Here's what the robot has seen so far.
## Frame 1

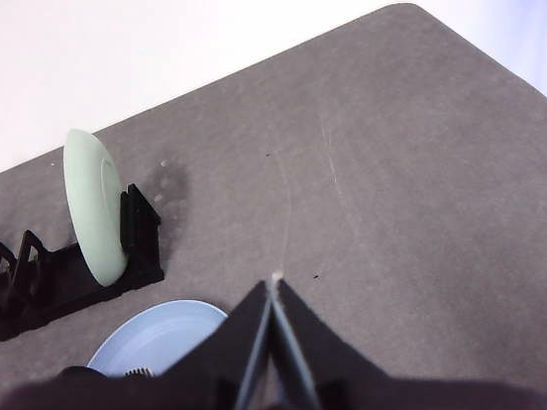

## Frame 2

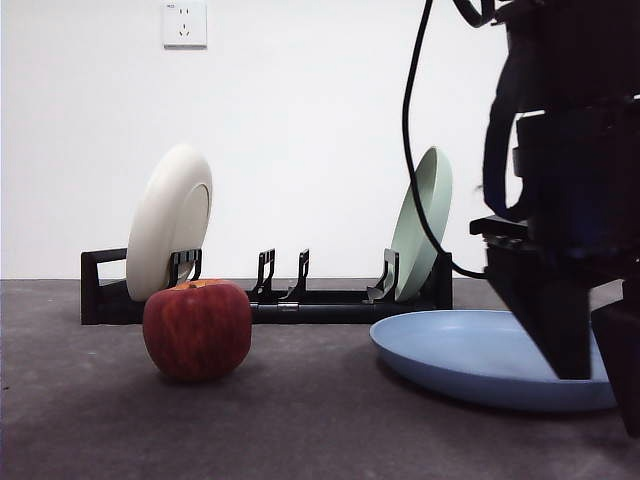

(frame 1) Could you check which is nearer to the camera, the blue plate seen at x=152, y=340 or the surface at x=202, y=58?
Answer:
the blue plate seen at x=152, y=340
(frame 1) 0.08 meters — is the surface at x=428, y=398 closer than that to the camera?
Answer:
yes
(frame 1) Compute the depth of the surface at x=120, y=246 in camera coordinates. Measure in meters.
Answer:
about 0.533 meters
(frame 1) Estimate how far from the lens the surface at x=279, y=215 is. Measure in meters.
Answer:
about 0.598 meters
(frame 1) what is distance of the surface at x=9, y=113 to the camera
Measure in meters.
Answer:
about 0.829 meters
